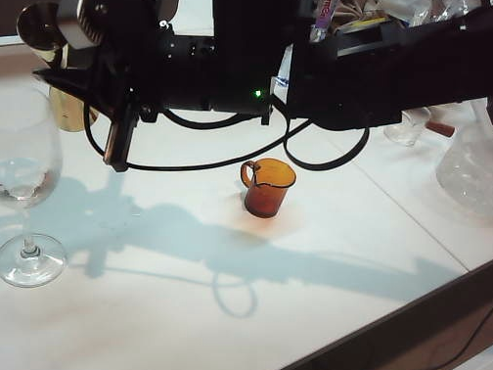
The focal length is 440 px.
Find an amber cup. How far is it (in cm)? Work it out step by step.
Location: (270, 181)
Endpoints: (266, 159), (273, 215)
Size in the image = √((273 - 266)² + (215 - 159)²) = 56 px
Physical size ≈ 7.7 cm
Depth = focal length × physical size / size in the image = 440 × 7.7 / 56 = 60.5 cm
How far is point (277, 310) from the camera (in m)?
0.515
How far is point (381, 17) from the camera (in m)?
0.949
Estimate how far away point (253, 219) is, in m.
0.607
